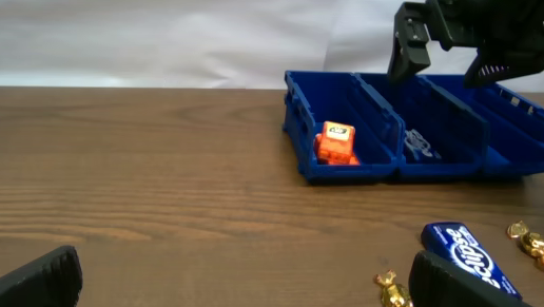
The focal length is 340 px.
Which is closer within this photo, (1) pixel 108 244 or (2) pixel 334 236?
(1) pixel 108 244

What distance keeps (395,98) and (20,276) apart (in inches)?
20.61

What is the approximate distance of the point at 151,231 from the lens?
0.317m

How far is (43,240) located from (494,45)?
1.457 feet

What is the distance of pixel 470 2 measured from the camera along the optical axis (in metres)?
0.314

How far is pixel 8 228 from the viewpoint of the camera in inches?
11.74

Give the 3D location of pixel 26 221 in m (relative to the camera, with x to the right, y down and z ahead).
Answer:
(-0.237, 0.066, 0.308)

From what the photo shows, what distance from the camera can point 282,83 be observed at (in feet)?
2.030

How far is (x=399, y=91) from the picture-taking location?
0.518 m

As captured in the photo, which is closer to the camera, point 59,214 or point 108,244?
point 108,244

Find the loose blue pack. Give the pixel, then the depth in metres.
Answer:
[470, 261], 0.302 metres

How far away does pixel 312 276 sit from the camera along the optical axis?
0.976 ft

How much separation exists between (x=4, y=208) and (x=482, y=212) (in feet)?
1.643

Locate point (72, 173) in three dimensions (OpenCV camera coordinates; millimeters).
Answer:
(-230, 23, 373)

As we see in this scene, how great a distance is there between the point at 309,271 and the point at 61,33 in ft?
1.698

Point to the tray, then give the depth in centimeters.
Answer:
(331, 169), 38.0 centimeters

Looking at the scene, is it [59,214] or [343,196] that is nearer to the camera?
[59,214]

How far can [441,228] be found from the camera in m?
0.330

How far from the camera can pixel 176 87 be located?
1.947ft
